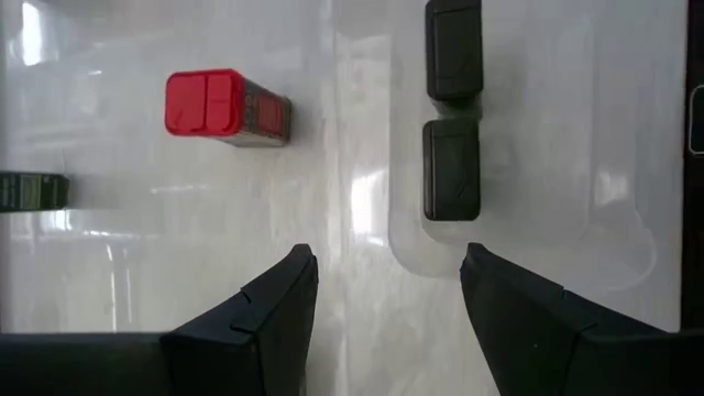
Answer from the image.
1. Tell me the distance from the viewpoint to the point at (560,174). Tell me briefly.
Roughly 9.3 inches from the viewpoint.
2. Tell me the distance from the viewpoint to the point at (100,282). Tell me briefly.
Roughly 14.6 inches from the viewpoint.
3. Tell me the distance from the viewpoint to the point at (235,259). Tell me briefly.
Roughly 12.5 inches from the viewpoint.
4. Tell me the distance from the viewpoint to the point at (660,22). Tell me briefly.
Roughly 8.5 inches from the viewpoint.
